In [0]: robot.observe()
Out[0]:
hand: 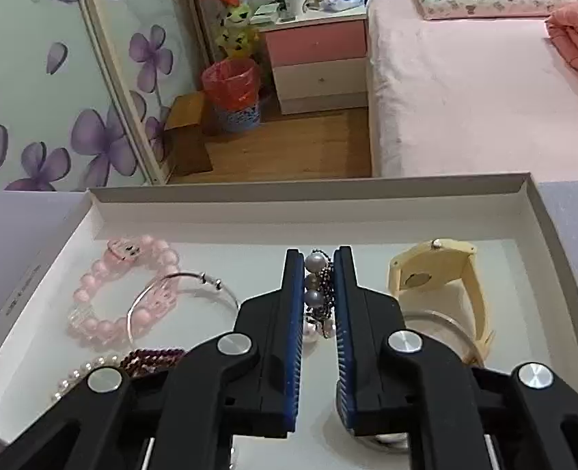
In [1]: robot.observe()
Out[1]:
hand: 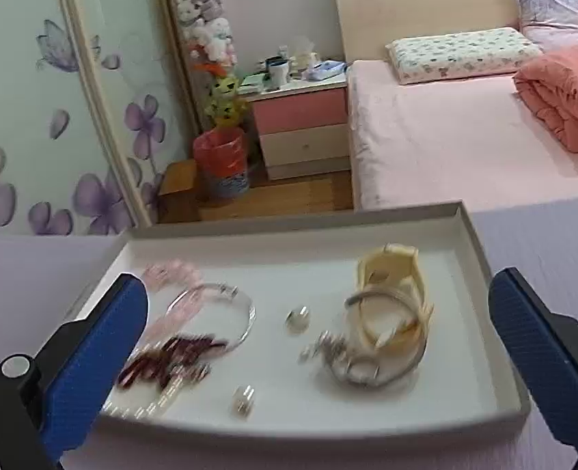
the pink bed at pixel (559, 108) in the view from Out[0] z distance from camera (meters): 0.835
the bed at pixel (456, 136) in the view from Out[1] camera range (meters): 1.160
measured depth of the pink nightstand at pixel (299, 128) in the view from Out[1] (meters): 1.912
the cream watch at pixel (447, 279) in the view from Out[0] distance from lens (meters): 0.219
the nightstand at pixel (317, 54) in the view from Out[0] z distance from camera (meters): 1.689
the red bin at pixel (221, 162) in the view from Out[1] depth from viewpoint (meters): 1.903
